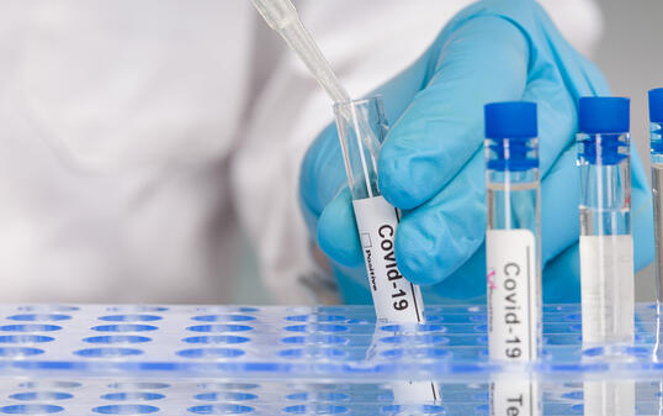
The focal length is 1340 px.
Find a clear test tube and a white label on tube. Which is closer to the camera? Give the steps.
Clear test tube: at (378, 227), depth ≈ 36.0 cm
White label on tube: at (512, 294), depth ≈ 30.9 cm
Compare the depths: 30.9 < 36.0
Closer to the camera: white label on tube
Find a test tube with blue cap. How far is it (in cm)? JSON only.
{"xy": [606, 222], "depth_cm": 32.9}
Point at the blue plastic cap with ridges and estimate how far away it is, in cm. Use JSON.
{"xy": [510, 135], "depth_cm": 30.8}
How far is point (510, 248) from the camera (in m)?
0.308
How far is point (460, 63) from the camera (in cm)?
39.7
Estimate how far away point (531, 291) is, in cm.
30.9
